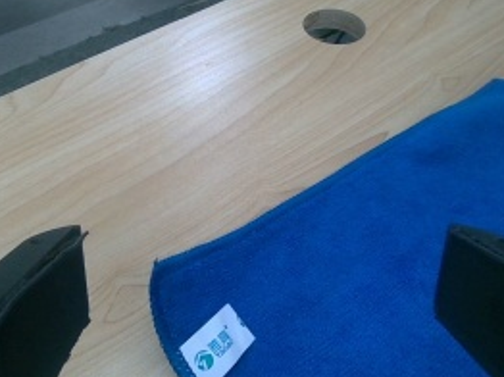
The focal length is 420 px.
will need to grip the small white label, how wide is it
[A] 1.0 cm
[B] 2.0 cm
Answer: B
